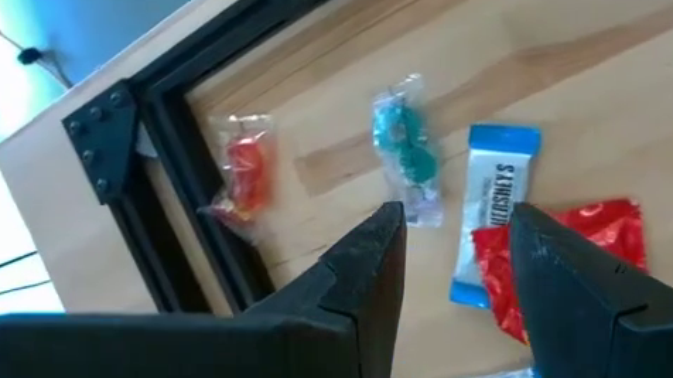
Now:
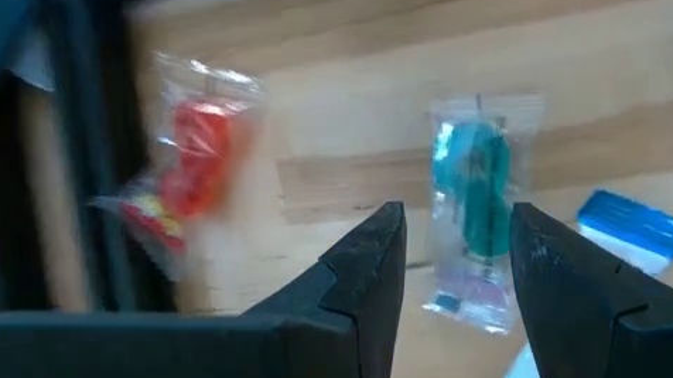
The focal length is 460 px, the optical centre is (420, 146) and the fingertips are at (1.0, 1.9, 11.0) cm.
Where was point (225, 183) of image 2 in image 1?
[267, 182]
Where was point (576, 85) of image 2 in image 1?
[446, 63]
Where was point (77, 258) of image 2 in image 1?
[199, 249]
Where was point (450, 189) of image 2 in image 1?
[386, 149]
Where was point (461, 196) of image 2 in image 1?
[396, 153]
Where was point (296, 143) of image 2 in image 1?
[300, 146]
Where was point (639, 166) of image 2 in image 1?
[501, 102]
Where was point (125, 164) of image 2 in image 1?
[211, 187]
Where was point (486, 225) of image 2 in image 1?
[411, 164]
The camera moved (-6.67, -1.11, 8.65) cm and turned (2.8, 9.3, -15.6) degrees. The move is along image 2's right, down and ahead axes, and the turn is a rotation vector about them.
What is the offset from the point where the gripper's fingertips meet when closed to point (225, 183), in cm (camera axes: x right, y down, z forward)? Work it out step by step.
Match in image 1: (267, 182)
Lens distortion: small
Without the rotation = (267, 182) rotated by (-2.8, -9.3, 15.6) degrees = (171, 151)
Disparity in x = 171 − 225 = -54 px
Pixels from centre = 171 − 420 = -249 px
Depth = (focal length × move right − pixels from centre × move ahead) / disparity = (460 × (-6.67) − (-249) × 8.65) / (-54) = (-3068.2 − (-2153.85)) / (-54) = -914.35 / (-54) = 16.9 cm
Right of the camera = (x − centre x) × depth / focal length = (225 − 420) × 16.9 / 460 = -7.2 cm
Down from the camera = (y − centre y) × depth / focal length = (183 − 146) × 16.9 / 460 = 1.4 cm
From the fingertips = (right, down, depth) − fingertips = (-7.2, 1.4, 16.9) − (1.0, 1.9, 11.0) = (-8.2, -0.5, 5.9) cm
Would the fingertips close on that exact spot? no
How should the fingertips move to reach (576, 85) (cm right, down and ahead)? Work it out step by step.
Match in image 1: (446, 63)
Lens distortion: small
Without the rotation = (446, 63) rotated by (-2.8, -9.3, 15.6) degrees = (390, 86)
Disparity in x = 390 − 576 = -186 px
Pixels from centre = 390 − 420 = -30 px
Depth = (focal length × move right − pixels from centre × move ahead) / disparity = (460 × (-6.67) − (-30) × 8.65) / (-186) = (-3068.2 − (-259.5)) / (-186) = -2808.7 / (-186) = 15.1 cm
Right of the camera = (x − centre x) × depth / focal length = (576 − 420) × 15.1 / 460 = 5.1 cm
Down from the camera = (y − centre y) × depth / focal length = (85 − 146) × 15.1 / 460 = -2.0 cm
From the fingertips = (right, down, depth) − fingertips = (5.1, -2.0, 15.1) − (1.0, 1.9, 11.0) = (4.1, -3.9, 4.1) cm
Would the fingertips close on that exact spot? no
